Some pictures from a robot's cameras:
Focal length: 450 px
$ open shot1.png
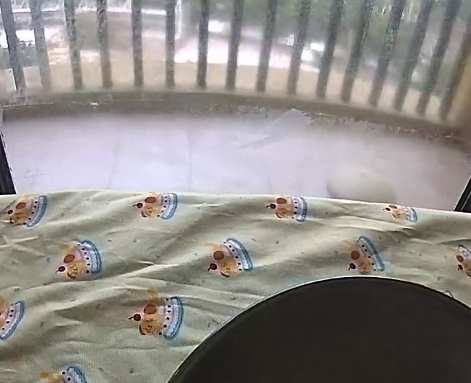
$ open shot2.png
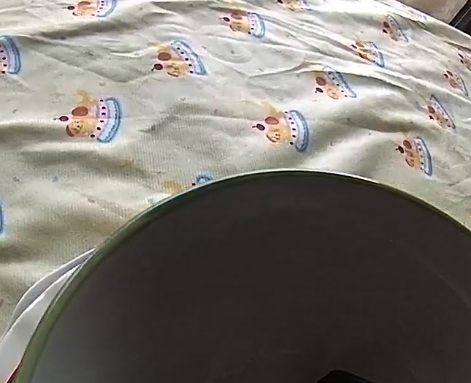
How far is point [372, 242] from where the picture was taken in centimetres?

10.8

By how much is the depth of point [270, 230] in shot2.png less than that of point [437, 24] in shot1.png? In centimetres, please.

42.2

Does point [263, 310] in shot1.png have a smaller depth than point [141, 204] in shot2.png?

yes

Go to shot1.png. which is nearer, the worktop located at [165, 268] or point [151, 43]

worktop located at [165, 268]

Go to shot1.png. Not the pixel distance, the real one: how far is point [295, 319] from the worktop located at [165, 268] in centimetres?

23.2

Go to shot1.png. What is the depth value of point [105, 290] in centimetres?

31.2

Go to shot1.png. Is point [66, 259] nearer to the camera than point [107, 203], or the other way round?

point [66, 259]

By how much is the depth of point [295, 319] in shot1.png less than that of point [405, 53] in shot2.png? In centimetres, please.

30.2

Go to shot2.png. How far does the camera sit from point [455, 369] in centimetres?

11.0

